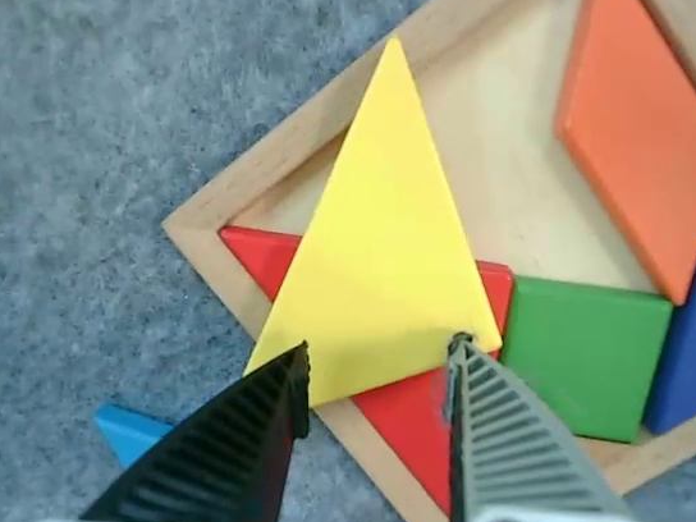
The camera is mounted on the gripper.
What is the Euclidean distance between the yellow triangle seen at (x=383, y=250) and the orange parallelogram seen at (x=639, y=134)?
A. 58 millimetres
B. 27 millimetres
Answer:
A
Compute the depth of pixel (x=105, y=508) in camera coordinates.
A. 175 millimetres
B. 380 millimetres
C. 81 millimetres
Answer:
C
If you measured straight from pixel (x=19, y=219) to the red triangle seen at (x=415, y=415) with a ruler, what would you get?
A. 57 millimetres
B. 110 millimetres
Answer:
B
How far is the yellow triangle seen at (x=383, y=250) from me, looking through this camera?
A. 123 millimetres
B. 214 millimetres
Answer:
A
Depth reading at the square wooden tray seen at (x=265, y=173)?
A. 40 millimetres
B. 60 millimetres
C. 130 millimetres
D. 88 millimetres
Answer:
C
Give me the range from the camera to the green square seen at (x=581, y=357).
A. 208 millimetres
B. 132 millimetres
Answer:
B
What's the distance from my viewpoint to the orange parallelogram seen at (x=639, y=134)?
A. 36 millimetres
B. 54 millimetres
C. 122 millimetres
D. 81 millimetres
Answer:
C
How far off is the red triangle seen at (x=415, y=415) from whoever took this picture?
A. 90 millimetres
B. 139 millimetres
Answer:
B
